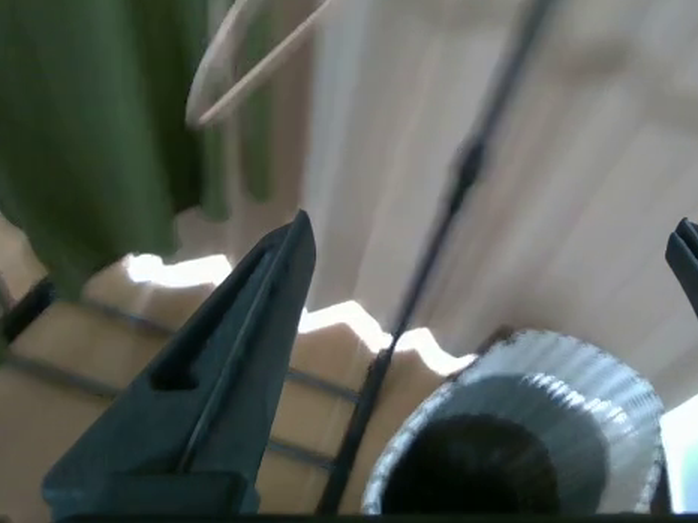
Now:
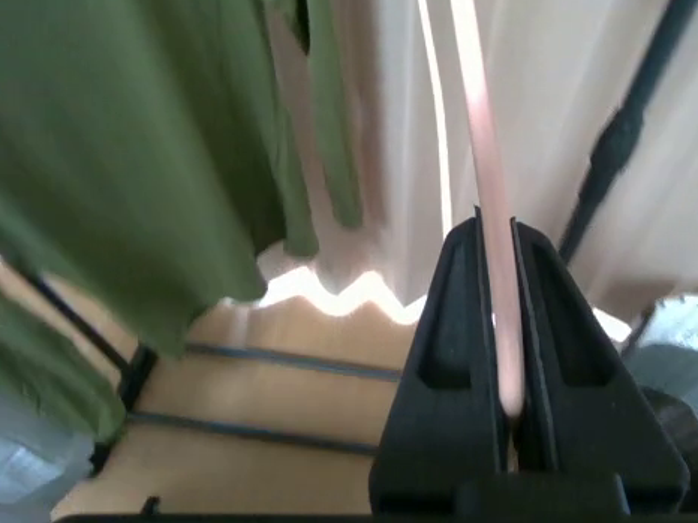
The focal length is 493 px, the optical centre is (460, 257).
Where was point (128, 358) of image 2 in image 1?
[12, 300]
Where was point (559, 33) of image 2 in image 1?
[468, 85]
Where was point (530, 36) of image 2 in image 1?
[445, 82]
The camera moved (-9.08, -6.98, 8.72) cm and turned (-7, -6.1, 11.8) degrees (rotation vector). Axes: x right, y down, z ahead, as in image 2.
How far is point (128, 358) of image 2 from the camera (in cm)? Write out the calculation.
Match in image 1: (12, 300)
Lens distortion: too large to triangulate
Estimated depth ~ 93.5 cm
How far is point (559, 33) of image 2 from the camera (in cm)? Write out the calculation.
Match in image 1: (468, 85)
Lens distortion: small
Without the rotation = (468, 85) rotated by (7, 6.1, -11.8) degrees = (478, 10)
Parallax in x = 478 - 559 = -81 px
Pixels from centre = 478 - 460 = 18 px
Depth = (focal length * move right - pixels from centre * move ahead) / parallax = (493 * (-9.08) - 18 * 8.72) / (-81) = (-4476.44 - 156.96) / (-81) = -4633.4 / (-81) = 57.2 cm
